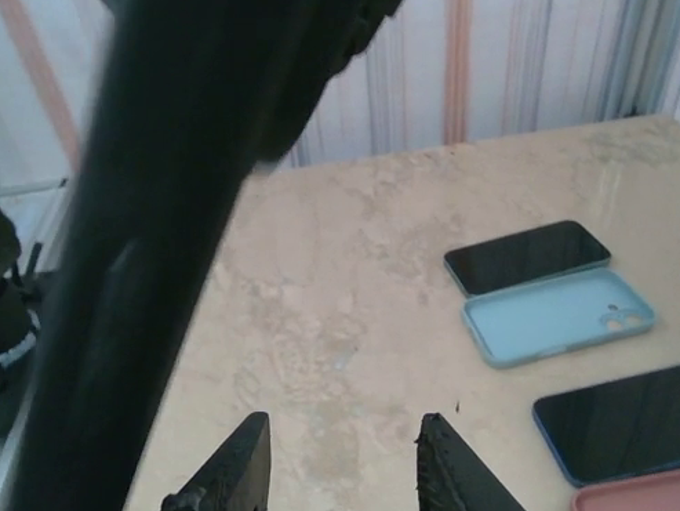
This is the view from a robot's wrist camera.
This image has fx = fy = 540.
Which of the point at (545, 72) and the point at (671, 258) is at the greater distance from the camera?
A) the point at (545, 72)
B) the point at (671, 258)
A
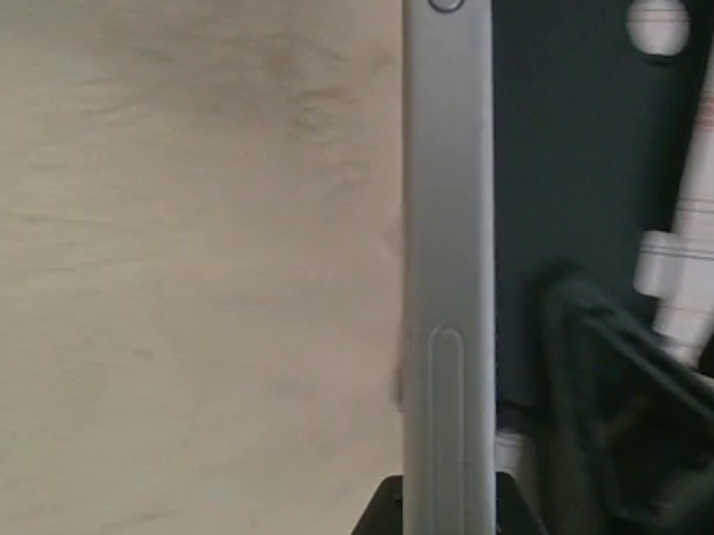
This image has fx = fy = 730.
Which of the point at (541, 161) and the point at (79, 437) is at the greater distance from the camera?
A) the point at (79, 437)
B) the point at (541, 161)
A
